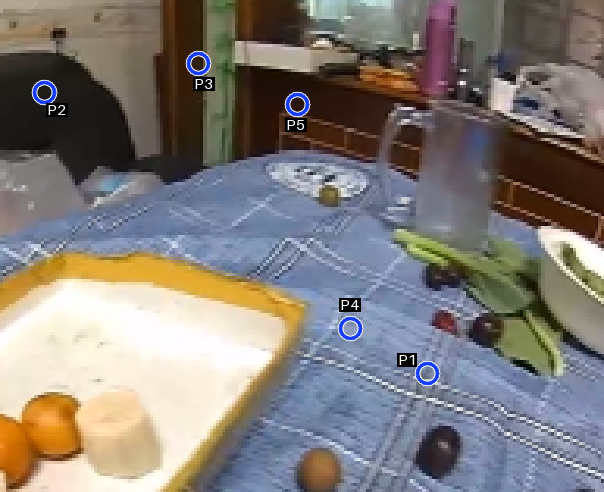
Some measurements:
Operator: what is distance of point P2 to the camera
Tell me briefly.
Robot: Maybe 123.5 centimetres.
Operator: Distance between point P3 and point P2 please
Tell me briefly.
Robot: That's roughly 53.4 centimetres.
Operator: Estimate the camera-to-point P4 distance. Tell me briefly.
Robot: Depth: 39.7 centimetres.
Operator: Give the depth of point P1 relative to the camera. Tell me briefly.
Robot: 36.3 centimetres, roughly.
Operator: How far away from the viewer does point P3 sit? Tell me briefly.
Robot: Depth: 164.9 centimetres.
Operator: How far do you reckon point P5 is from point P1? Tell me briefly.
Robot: Somewhere around 111.7 centimetres.
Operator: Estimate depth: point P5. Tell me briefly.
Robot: I'd say 139.2 centimetres.
